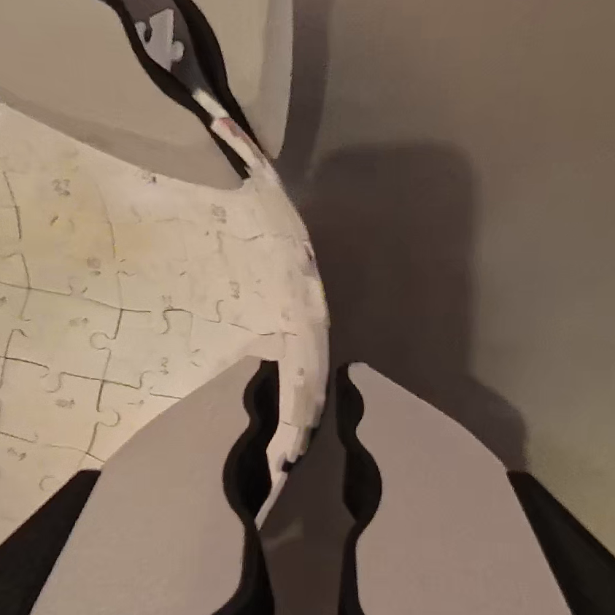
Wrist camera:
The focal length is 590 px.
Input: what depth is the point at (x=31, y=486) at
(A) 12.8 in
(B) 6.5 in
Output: (B)
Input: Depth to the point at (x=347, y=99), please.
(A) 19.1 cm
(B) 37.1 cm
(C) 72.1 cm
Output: (A)
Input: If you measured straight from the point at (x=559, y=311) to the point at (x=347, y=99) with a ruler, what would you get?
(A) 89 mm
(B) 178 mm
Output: (A)
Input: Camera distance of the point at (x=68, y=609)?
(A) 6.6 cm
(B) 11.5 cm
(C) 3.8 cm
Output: (A)
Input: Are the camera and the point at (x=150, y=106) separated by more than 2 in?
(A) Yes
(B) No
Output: (A)
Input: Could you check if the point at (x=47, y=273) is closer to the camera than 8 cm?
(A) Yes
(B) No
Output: (B)
